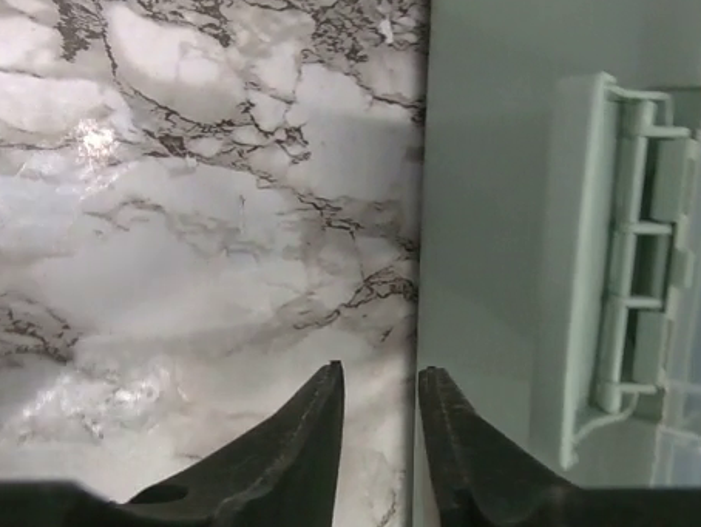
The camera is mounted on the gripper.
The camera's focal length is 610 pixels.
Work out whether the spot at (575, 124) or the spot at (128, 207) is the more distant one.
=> The spot at (128, 207).
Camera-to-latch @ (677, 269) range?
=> About 15.3 cm.
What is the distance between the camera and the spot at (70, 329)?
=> About 15.4 cm.
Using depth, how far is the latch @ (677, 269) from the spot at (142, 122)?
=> About 14.4 cm.
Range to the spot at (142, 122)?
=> About 16.1 cm.
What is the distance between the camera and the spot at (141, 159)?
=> About 16.2 cm.
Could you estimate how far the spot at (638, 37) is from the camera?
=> About 16.1 cm.
